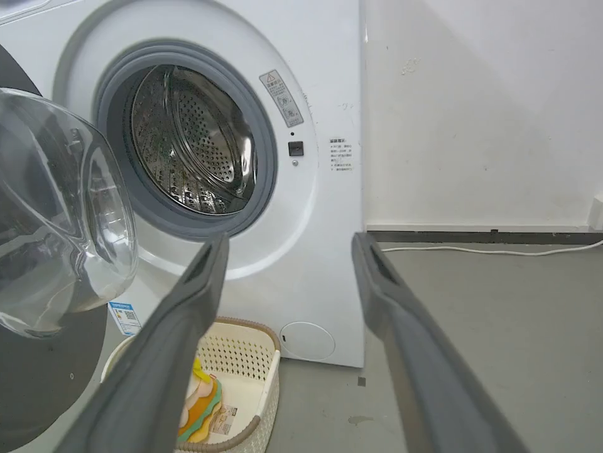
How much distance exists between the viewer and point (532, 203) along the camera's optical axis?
947 millimetres

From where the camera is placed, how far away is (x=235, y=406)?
612 millimetres

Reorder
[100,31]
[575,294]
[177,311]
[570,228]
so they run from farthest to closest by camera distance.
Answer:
[570,228], [575,294], [100,31], [177,311]

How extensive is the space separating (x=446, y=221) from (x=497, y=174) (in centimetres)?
19.6

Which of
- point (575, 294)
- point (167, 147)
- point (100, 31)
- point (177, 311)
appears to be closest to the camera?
point (177, 311)

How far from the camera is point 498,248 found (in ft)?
3.296

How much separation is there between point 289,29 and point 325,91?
85 mm

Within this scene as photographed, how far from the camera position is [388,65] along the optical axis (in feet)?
2.775

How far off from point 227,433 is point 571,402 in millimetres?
632

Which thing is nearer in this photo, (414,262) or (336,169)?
(336,169)

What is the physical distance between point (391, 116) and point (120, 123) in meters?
0.705

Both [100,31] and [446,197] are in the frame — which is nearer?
[100,31]

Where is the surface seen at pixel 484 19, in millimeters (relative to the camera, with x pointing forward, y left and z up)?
(758, -447, 504)

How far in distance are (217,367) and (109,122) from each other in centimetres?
53.7

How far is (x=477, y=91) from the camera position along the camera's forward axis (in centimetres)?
83.5

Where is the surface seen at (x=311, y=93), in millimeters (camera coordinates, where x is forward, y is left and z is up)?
(406, -12, 175)

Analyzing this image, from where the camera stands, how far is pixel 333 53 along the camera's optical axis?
0.379m

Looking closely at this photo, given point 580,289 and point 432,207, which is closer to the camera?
point 580,289

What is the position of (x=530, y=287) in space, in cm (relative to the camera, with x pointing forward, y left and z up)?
(84.6, -60.7, -16.1)

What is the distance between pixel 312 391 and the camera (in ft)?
2.102

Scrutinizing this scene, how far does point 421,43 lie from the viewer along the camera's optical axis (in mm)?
808

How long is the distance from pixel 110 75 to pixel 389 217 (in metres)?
0.868

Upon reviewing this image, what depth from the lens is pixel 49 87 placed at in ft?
1.588
